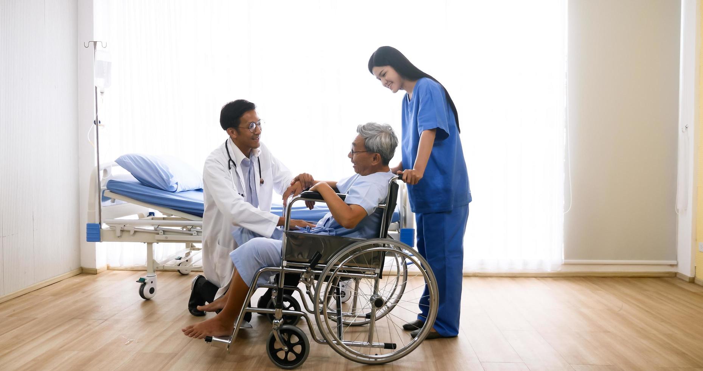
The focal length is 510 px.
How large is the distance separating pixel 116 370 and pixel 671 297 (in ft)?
9.77

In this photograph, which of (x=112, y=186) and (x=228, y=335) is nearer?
(x=228, y=335)

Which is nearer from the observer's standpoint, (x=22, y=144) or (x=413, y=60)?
(x=22, y=144)

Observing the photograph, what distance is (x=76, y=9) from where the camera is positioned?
3512 mm

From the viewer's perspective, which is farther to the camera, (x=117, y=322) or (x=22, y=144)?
(x=22, y=144)

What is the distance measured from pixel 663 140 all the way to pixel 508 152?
109 centimetres

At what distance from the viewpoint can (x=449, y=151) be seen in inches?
86.5

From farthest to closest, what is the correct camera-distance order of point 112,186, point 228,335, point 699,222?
point 699,222, point 112,186, point 228,335

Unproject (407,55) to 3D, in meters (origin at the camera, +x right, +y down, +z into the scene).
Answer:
(0.39, -0.90, 3.56)

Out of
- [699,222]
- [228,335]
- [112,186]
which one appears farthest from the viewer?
[699,222]

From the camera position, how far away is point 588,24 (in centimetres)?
354

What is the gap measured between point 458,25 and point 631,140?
4.74 ft

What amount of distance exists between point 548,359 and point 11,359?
2.08m

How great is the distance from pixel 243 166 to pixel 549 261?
229 centimetres

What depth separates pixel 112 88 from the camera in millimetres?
3584

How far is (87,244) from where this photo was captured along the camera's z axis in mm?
3559

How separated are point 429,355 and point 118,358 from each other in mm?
1215

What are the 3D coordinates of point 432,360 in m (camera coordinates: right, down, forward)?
(0.32, 0.69, 2.01)

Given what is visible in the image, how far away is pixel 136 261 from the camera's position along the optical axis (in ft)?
12.0

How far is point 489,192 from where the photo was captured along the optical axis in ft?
11.7

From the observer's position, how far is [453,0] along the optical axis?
3529mm

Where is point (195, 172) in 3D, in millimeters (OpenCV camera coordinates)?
(-952, -79, 3119)

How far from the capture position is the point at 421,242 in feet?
7.80
